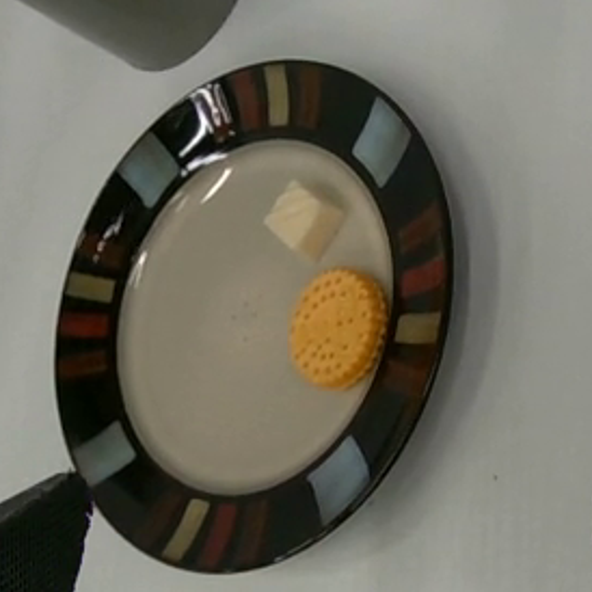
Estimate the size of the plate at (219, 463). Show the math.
True span: about 21.9 cm
Edge pixels: (170, 564), (336, 68)
Apparent span = sqrt((336 - 170)^2 + (564 - 68)^2) = 523 px
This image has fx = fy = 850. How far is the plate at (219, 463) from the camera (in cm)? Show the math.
Distance from the camera = focal length * true span / apparent span = 850 * 21.9 / 523 = 35.6 cm
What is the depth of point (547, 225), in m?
0.313
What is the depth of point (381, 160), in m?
0.338
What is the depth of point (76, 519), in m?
0.144
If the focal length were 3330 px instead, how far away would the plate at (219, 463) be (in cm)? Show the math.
Distance from the camera = focal length * true span / apparent span = 3330 * 21.9 / 523 = 139.4 cm
